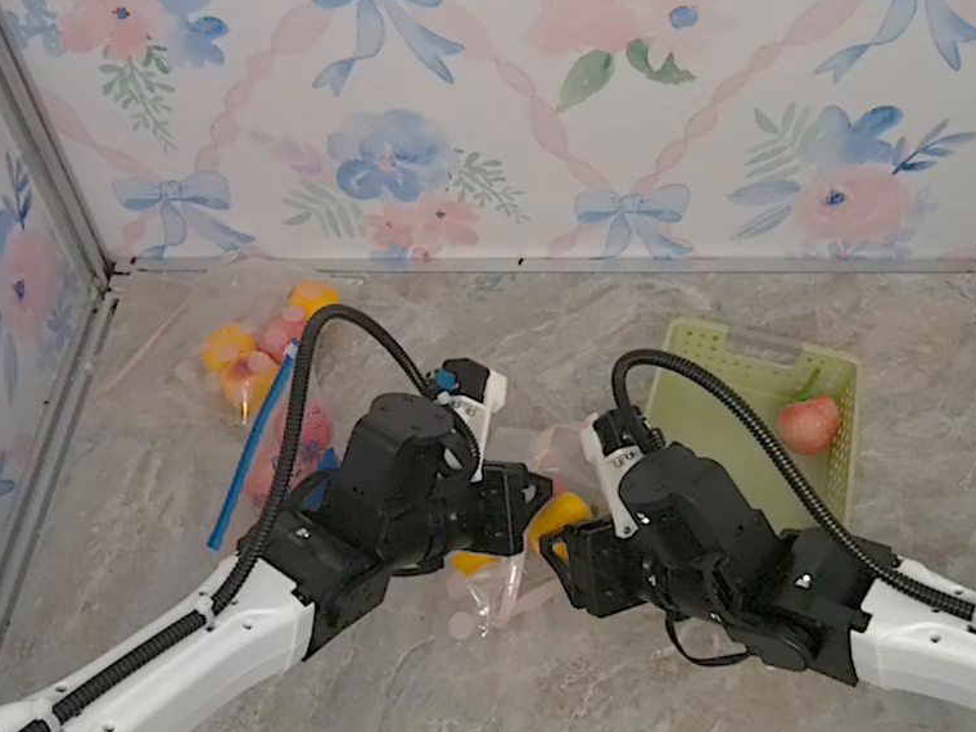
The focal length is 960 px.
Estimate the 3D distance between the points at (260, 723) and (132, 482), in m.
0.308
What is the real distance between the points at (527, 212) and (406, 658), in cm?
57.0
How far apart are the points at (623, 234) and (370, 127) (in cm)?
34.8
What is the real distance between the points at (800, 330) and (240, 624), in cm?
83.1
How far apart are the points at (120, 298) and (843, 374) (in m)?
0.877
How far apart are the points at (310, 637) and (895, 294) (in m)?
0.913
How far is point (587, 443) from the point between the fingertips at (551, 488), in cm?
8.6
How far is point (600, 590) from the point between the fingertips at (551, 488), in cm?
12.4
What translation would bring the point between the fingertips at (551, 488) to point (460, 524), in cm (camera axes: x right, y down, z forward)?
-7.1, 1.2, -10.8
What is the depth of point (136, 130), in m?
1.106
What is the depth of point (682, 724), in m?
0.871
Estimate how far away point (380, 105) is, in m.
1.081
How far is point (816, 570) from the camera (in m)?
0.592
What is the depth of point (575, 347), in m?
1.147
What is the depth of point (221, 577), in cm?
56.4
